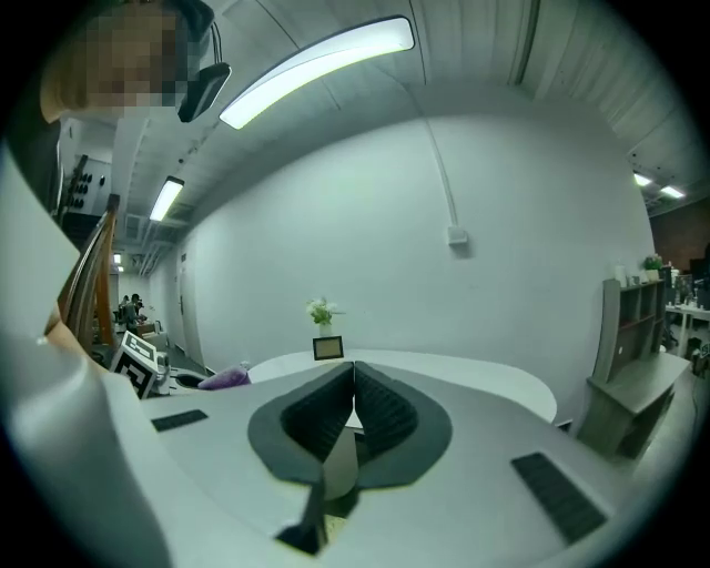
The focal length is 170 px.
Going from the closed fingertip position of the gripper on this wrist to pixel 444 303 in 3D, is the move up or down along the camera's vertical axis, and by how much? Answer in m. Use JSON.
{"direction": "down", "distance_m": 0.055}

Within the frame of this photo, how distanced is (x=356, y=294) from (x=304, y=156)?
1.152 m

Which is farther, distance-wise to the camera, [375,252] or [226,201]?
[226,201]

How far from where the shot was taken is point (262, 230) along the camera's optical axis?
1.281 m

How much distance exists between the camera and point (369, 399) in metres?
0.087

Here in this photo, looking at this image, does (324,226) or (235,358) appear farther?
(235,358)

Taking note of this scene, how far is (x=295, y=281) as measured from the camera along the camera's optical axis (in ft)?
3.682

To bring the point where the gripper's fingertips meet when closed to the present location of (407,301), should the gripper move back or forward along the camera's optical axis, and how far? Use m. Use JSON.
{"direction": "forward", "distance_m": 0.732}

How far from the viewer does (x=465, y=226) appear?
72.5cm

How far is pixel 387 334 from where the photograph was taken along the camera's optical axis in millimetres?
877

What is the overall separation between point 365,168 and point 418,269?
2.305 ft

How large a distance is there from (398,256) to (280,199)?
1.044m

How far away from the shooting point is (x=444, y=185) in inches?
29.86

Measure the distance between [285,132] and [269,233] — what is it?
1.027 metres

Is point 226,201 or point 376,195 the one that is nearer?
point 376,195

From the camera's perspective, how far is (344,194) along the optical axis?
983 millimetres

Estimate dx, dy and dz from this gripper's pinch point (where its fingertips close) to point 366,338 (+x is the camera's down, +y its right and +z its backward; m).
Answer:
(0.272, 0.083, -0.815)

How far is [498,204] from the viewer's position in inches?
25.65

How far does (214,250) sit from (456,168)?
2.419m

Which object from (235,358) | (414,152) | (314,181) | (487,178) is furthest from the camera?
(235,358)

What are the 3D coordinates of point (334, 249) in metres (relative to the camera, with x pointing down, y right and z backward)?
(-0.199, -0.114, -1.003)

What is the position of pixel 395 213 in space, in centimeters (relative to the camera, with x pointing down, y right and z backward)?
(-37.1, 23.0, -86.2)

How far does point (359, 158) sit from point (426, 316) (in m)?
1.043

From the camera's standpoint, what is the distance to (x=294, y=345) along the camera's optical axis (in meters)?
1.128

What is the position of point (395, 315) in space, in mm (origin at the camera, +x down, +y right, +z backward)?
(179, 223, -862)

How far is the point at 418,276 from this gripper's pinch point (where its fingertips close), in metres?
0.792

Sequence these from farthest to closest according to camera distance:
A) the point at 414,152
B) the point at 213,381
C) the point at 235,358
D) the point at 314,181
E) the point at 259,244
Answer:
the point at 235,358 → the point at 259,244 → the point at 314,181 → the point at 414,152 → the point at 213,381
